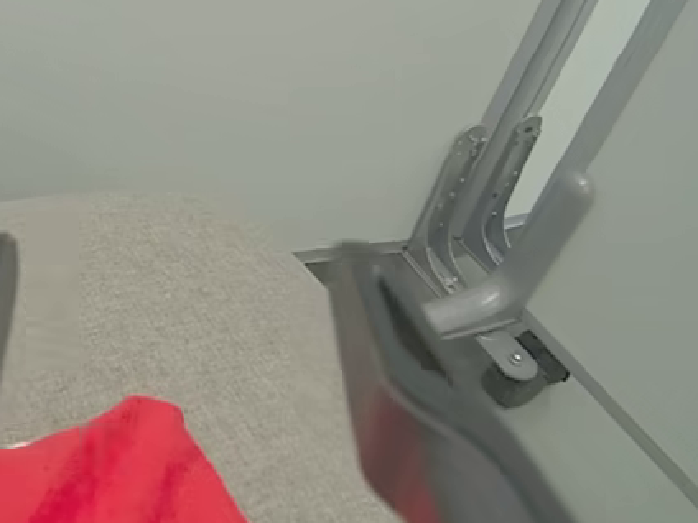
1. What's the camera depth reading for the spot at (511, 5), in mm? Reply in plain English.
827 millimeters or so.
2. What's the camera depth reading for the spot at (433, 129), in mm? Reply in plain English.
Estimated at 892 millimeters.
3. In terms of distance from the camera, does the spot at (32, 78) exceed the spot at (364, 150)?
No.
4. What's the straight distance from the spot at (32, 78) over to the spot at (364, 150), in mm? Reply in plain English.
Somewhere around 366 millimeters.
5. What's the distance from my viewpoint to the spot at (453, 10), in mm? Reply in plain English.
Roughly 790 millimeters.
